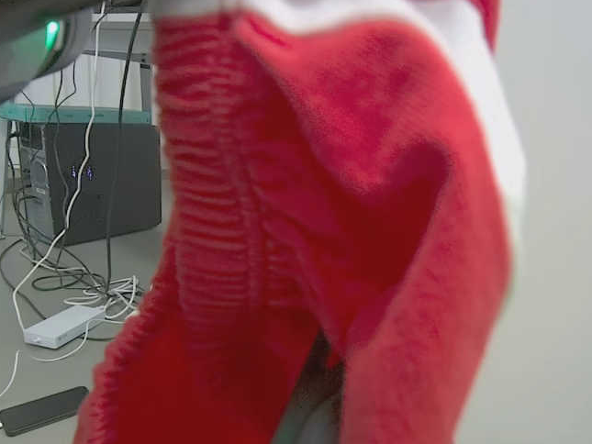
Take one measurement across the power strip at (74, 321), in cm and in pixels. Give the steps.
Real size ≈ 20.6 cm
Opposite edges: (30, 343), (104, 308)
Apparent size = √((104 - 30)² + (343 - 308)²) = 82 px
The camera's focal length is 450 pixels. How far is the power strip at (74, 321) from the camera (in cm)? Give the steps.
Depth = focal length × real size / apparent size = 450 × 20.6 / 82 = 113.0 cm
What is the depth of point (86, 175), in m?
1.666
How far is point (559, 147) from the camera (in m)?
0.544
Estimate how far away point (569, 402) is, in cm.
61.9
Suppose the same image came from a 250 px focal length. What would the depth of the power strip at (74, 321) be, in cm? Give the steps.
Depth = focal length × real size / apparent size = 250 × 20.6 / 82 = 62.8 cm
